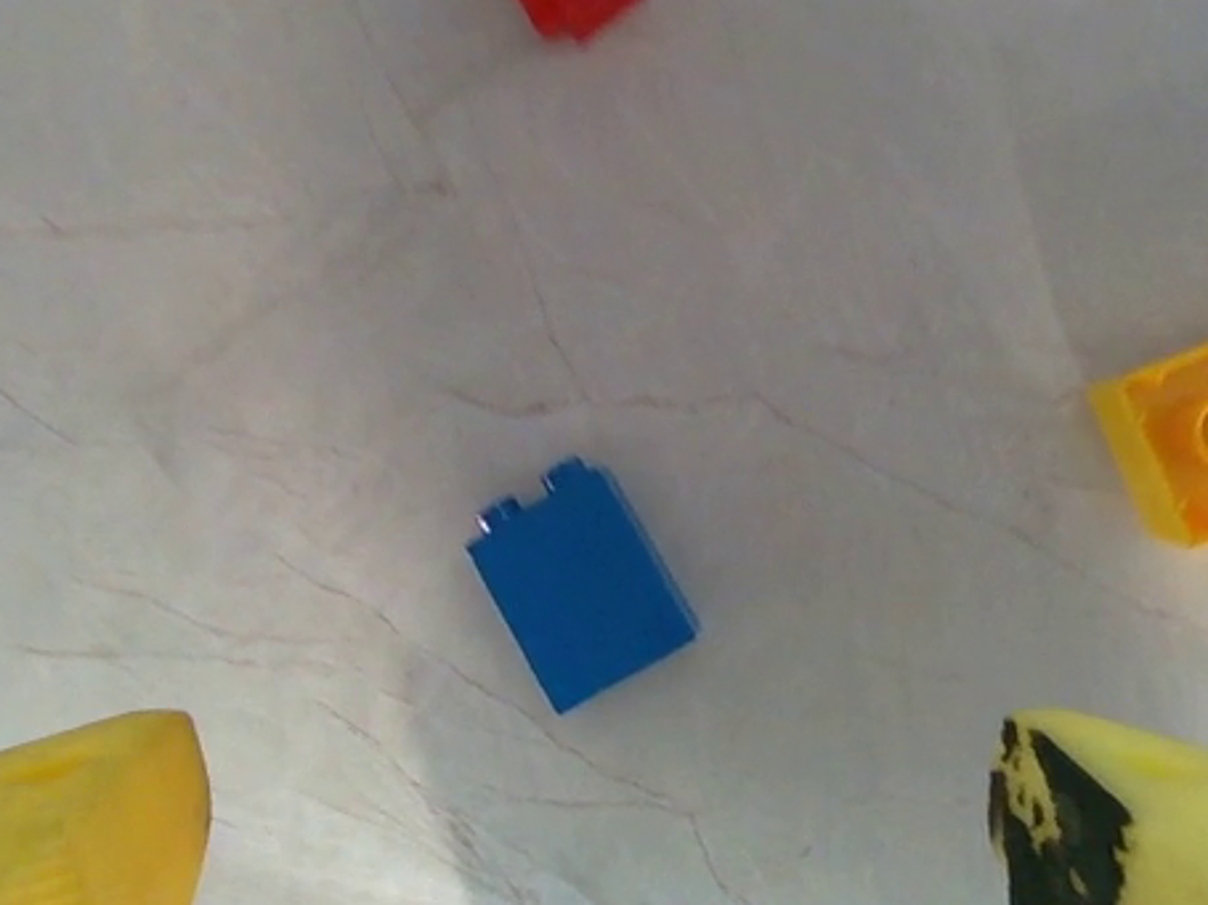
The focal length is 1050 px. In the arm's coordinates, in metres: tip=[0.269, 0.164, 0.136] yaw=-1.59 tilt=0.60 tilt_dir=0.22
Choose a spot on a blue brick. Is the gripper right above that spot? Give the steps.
Blue brick: pixel (596, 609)
Spot straight below the gripper: (686, 623)
Error right in the image ≈ -0.018 m
Error up in the image ≈ 0.002 m
Image right, in the arm's axes = (cos(yaw), sin(yaw)) = (cos(-1.59), sin(-1.59)) = (-0.019, -1.000)
Image up, in the arm's axes = (-sin(yaw), cos(yaw)) = (1.000, -0.019)
Move = error right × image right + error up × image up = -0.018 × (-0.019, -1.000) + 0.002 × (1.000, -0.019) = (0.002, 0.018) m
Target = tip + move = (0.269, 0.164) + (0.002, 0.018) = (0.271, 0.182) m
Length of the move = √(0.002² + 0.018²) = 0.018 m
Lined up (within 0.02 m)? 0.018 < 0.02, so yes
